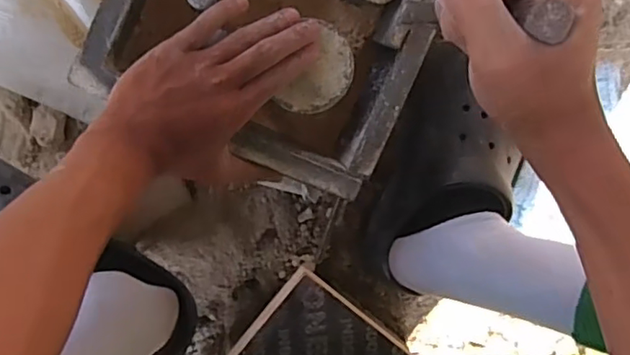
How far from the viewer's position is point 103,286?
0.393 meters

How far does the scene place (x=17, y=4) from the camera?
1.583 ft

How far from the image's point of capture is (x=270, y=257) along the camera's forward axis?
0.588 meters

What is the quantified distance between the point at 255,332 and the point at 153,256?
0.477ft

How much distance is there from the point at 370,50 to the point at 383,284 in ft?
0.855

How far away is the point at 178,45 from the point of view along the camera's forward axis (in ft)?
1.282

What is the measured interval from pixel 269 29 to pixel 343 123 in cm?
12.9

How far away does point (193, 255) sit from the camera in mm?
576

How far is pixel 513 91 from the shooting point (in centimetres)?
25.0

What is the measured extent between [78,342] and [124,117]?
14.5 centimetres

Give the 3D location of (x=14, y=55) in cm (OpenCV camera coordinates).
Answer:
(-26.6, -10.9, 48.4)

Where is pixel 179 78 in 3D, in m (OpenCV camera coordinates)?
(-0.095, -0.070, 0.386)

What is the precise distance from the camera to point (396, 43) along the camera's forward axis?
1.424 feet

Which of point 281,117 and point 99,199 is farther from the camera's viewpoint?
point 281,117

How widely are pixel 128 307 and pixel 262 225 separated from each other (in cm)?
19.1

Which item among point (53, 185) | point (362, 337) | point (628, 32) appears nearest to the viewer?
point (53, 185)

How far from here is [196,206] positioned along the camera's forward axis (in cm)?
56.2

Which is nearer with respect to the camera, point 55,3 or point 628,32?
point 55,3

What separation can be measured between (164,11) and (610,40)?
44.4 centimetres

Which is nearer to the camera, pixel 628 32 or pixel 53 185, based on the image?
pixel 53 185

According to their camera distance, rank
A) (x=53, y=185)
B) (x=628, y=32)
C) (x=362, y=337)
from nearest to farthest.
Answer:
1. (x=53, y=185)
2. (x=362, y=337)
3. (x=628, y=32)

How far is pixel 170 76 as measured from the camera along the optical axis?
0.389m

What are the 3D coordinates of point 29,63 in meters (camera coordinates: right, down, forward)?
(-0.255, -0.103, 0.489)
